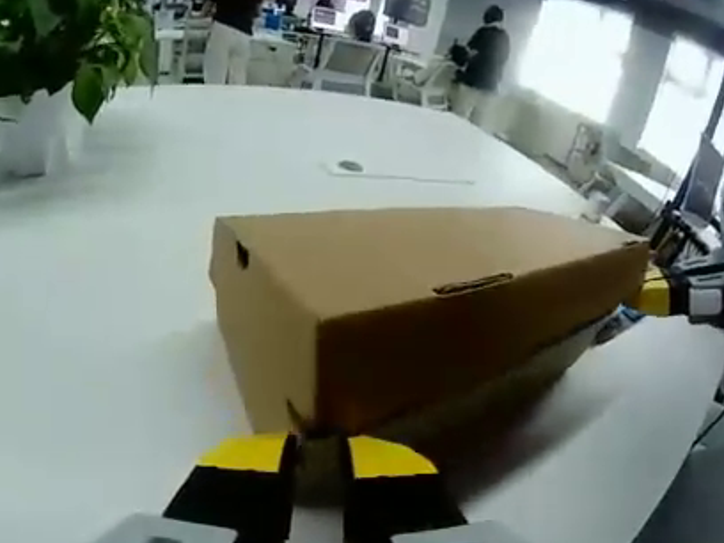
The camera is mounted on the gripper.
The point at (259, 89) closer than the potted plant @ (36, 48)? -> nope
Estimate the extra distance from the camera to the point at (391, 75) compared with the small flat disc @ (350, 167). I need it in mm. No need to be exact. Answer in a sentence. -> Behind the small flat disc @ (350, 167), at a greater camera distance, sits the point at (391, 75), by 2643 mm.
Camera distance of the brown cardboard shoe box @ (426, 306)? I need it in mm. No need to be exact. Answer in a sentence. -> The z-distance from the camera to the brown cardboard shoe box @ (426, 306) is 110 mm.
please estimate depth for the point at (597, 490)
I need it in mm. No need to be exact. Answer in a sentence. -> Measured from the camera, the point at (597, 490) is 220 mm away.
